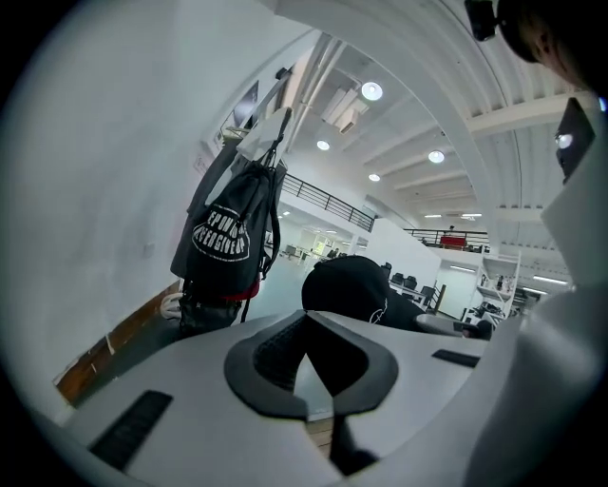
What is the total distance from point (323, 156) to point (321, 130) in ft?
4.688

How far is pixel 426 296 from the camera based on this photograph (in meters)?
4.230

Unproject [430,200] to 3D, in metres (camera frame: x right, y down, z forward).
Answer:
(7.694, -2.549, 6.931)

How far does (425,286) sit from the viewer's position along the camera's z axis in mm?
4520

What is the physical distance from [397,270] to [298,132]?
815.1cm

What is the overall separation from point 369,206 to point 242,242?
30.931 feet

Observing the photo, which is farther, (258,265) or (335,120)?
(335,120)

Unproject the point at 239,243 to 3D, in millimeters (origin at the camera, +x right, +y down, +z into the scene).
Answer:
(-170, 3, 357)

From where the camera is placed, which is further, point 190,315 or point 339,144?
point 339,144

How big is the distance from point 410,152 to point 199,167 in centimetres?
780.8

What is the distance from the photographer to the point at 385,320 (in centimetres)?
18.5

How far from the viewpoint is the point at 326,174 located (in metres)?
7.173

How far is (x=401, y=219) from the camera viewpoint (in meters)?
8.831

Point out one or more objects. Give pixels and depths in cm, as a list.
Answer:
- cap [347, 285]: 19.9 cm

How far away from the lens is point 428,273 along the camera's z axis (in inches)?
189.55

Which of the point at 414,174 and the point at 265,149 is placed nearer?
the point at 265,149

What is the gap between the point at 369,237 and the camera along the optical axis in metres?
8.202

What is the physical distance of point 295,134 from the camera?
16.847 ft
